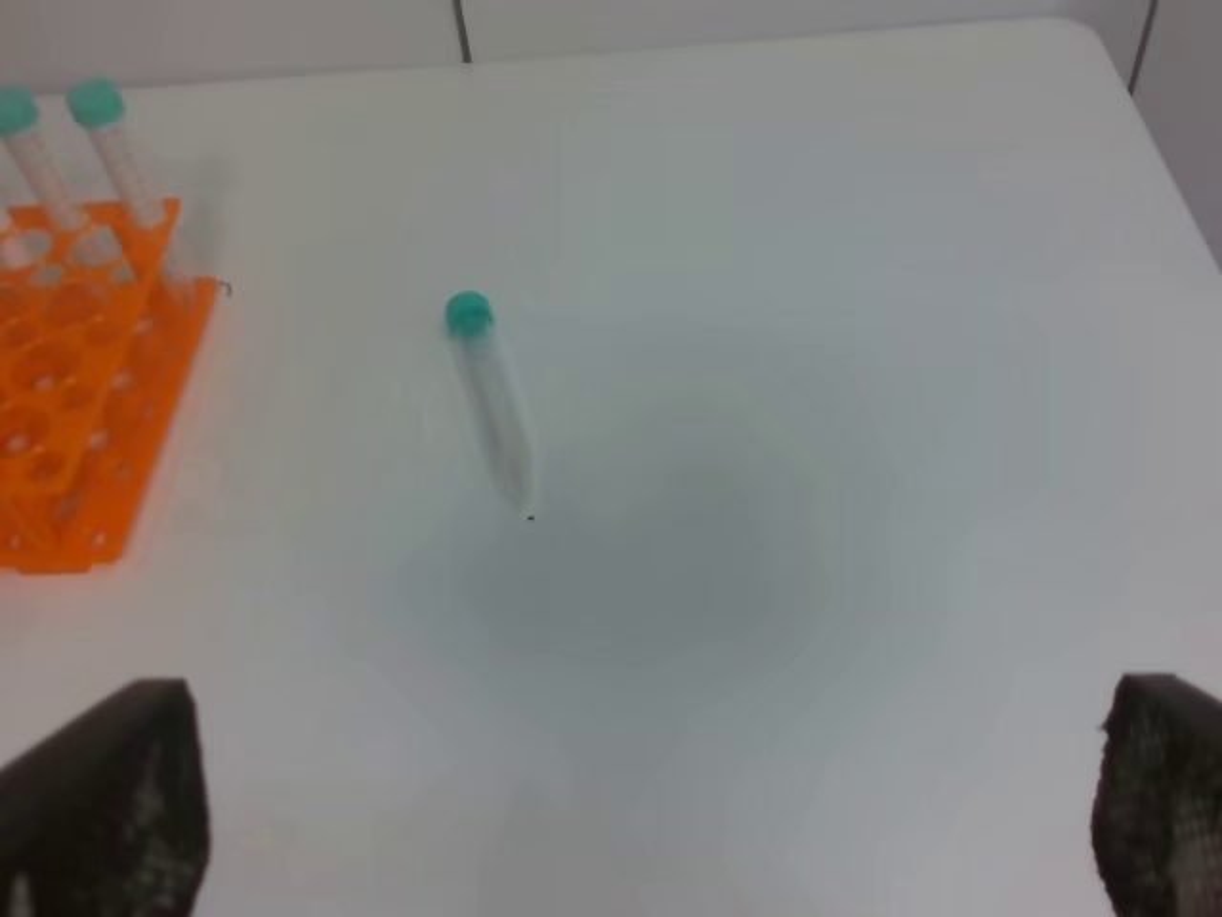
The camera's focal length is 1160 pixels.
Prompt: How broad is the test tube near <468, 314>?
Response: It measures about 20 millimetres.

